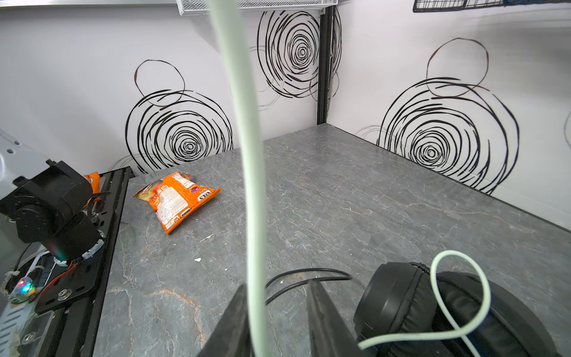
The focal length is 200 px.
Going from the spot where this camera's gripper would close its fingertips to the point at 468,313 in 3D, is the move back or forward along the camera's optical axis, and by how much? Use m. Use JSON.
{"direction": "forward", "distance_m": 0.082}

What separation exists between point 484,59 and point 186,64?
2.354 feet

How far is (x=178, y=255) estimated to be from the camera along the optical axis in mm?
350

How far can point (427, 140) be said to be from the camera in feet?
1.782

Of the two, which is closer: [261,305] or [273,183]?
[261,305]

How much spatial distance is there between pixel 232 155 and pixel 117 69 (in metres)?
0.357

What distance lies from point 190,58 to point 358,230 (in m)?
0.616

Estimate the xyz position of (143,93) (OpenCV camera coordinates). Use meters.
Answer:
(-0.382, -0.221, 0.562)

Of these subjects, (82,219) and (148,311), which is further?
(82,219)

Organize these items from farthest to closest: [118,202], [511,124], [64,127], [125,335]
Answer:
[64,127]
[118,202]
[511,124]
[125,335]

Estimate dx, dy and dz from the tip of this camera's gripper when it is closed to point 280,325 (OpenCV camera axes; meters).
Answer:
(0.003, 0.127, 0.162)

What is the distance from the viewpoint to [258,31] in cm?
63.0

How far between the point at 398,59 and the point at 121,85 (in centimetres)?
76.0

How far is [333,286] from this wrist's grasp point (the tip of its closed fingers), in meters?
0.234

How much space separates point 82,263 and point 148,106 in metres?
0.411

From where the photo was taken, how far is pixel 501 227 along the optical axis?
1.161ft

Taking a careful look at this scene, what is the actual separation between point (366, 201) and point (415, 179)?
0.504 ft

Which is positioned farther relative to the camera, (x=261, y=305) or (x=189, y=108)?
(x=189, y=108)

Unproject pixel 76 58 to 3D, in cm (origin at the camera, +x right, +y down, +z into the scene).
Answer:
(-48.3, -26.7, 47.7)

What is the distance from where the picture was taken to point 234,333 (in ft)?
0.207

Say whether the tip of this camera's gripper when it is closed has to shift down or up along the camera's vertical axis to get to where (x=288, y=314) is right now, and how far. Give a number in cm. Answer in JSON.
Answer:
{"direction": "down", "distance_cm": 12.0}

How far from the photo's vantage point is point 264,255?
0.243ft

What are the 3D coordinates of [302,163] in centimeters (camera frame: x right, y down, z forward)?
(6.7, -3.6, 57.1)

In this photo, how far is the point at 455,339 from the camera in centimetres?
17.8

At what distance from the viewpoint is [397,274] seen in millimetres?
201

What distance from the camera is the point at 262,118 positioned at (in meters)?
0.758

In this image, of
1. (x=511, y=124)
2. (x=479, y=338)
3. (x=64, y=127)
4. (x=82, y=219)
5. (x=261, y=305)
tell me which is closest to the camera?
(x=261, y=305)
